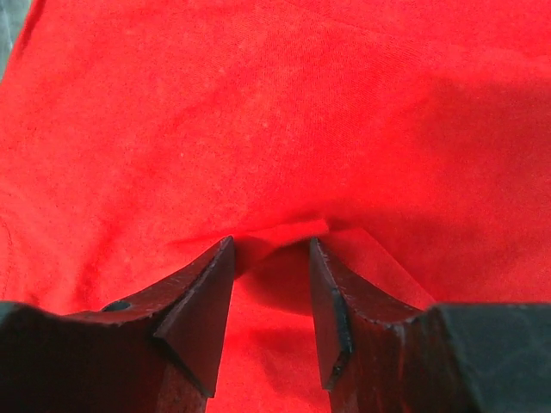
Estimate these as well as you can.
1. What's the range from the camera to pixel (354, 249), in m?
It's 0.146 m away.
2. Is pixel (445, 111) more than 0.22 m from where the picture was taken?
Nope.
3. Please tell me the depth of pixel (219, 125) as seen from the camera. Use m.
It's 0.151 m away.
